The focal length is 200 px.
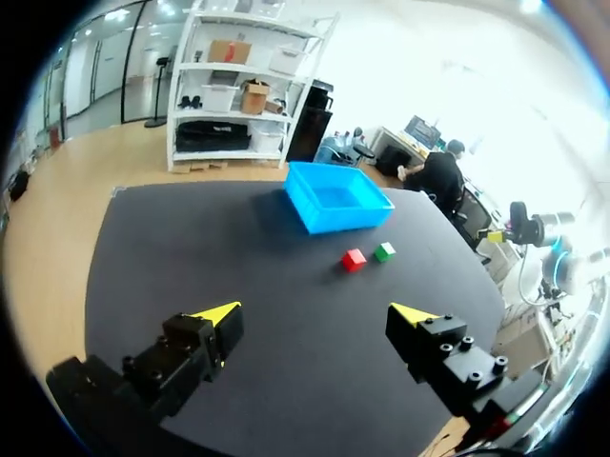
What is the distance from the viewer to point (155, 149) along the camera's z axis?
4.917 ft

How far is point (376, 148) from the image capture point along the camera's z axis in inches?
104.59

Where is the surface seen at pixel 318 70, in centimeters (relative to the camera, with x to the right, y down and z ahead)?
(5.0, -176.7, 165.8)

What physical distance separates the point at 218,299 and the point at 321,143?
222.5 centimetres

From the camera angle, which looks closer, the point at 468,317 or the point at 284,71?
the point at 468,317

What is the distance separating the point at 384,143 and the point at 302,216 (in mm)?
2775

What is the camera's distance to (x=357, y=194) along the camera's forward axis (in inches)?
21.92

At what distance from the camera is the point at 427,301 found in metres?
0.381

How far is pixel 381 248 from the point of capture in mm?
412

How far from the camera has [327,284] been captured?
1.093ft

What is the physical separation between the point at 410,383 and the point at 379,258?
0.267m

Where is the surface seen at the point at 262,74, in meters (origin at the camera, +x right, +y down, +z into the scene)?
(-0.489, -1.503, 1.417)

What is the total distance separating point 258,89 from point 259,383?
1673 millimetres

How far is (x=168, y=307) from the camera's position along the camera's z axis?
0.207 m

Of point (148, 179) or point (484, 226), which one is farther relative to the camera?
point (484, 226)

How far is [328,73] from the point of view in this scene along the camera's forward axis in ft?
5.628

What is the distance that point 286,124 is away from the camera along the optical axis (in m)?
1.784

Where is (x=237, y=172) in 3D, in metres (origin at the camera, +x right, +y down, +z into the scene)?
(-0.684, -0.541, 1.652)

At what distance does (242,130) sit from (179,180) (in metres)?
0.737

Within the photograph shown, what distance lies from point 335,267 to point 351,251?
0.041 m

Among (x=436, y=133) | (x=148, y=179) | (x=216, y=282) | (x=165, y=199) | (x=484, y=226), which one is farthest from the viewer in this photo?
(x=436, y=133)

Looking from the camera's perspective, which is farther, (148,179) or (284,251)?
(148,179)

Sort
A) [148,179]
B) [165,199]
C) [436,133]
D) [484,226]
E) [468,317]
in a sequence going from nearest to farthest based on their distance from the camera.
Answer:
[165,199] → [468,317] → [148,179] → [484,226] → [436,133]
